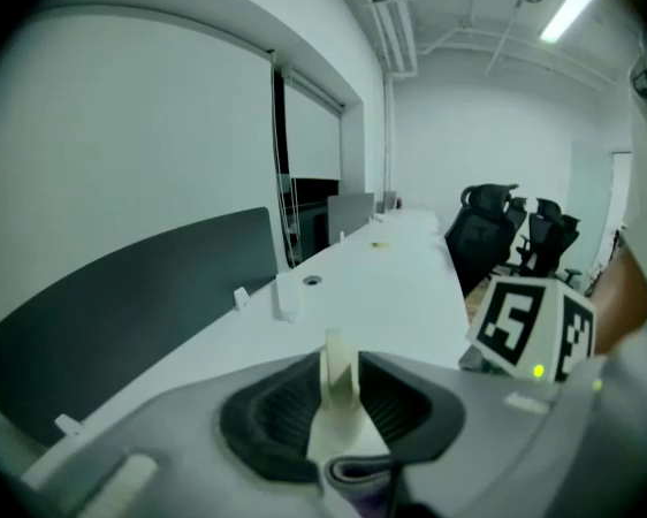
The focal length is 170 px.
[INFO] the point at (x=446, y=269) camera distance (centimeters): 63
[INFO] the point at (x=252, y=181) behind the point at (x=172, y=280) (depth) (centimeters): 38
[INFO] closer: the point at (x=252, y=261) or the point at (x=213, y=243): point at (x=213, y=243)
